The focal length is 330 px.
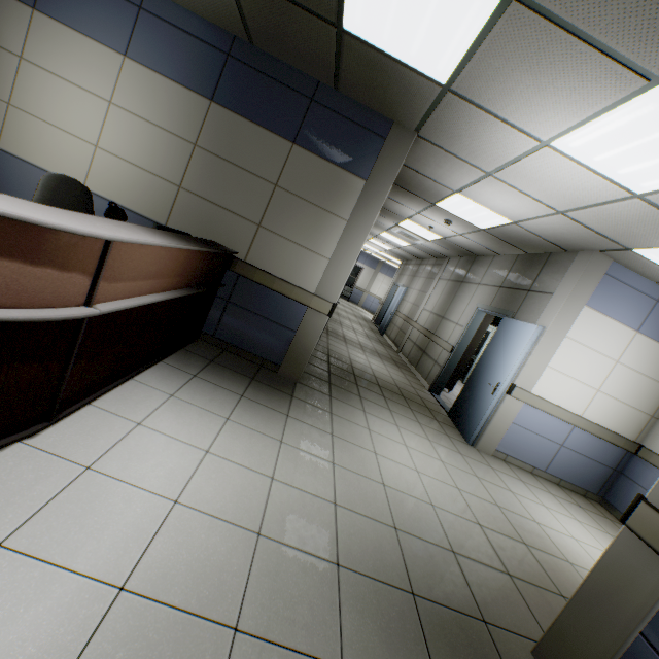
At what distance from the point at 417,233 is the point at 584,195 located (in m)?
5.42

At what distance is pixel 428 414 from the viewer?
567 cm

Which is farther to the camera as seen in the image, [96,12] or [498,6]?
[96,12]

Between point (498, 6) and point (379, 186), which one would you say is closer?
point (498, 6)

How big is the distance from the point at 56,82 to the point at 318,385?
181 inches

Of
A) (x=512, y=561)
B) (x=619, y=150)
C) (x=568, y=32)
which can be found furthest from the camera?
(x=512, y=561)

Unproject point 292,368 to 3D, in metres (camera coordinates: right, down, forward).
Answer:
(-0.47, 0.50, 4.27)

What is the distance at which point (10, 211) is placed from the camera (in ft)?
3.99

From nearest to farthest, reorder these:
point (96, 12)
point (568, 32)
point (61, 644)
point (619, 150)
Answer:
1. point (61, 644)
2. point (568, 32)
3. point (619, 150)
4. point (96, 12)

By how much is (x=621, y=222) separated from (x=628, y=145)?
1429 mm

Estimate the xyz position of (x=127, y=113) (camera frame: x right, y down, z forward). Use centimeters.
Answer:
(-227, -242, 369)

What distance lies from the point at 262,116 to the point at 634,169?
358 centimetres

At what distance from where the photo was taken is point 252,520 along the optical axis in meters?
1.95

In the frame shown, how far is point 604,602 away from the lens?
5.69 ft

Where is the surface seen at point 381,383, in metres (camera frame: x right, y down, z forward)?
(0.97, 1.01, 6.16)

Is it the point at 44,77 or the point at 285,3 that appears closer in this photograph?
the point at 285,3

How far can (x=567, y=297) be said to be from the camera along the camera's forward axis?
4645 millimetres

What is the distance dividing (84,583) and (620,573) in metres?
2.55

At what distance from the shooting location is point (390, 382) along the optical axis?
6.55 m

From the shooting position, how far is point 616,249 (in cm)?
425

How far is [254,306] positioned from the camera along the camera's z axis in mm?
4133

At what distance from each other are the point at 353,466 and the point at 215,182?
11.3 ft

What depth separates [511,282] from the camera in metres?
6.18
